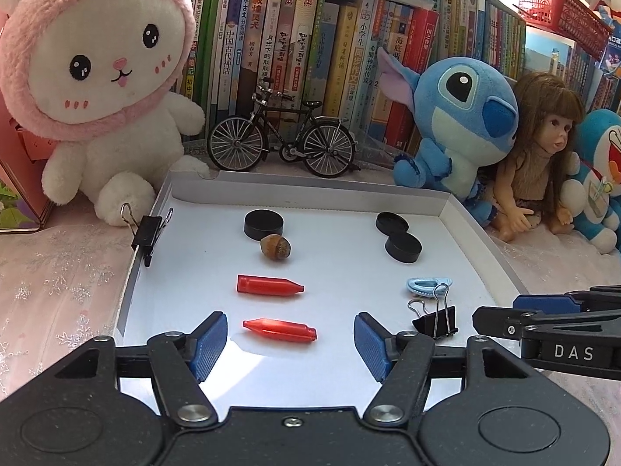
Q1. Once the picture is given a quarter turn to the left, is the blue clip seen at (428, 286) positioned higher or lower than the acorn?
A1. higher

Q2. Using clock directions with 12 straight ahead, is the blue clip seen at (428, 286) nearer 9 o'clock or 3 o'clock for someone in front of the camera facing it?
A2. 9 o'clock

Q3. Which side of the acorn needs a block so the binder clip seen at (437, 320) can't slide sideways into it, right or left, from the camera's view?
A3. right

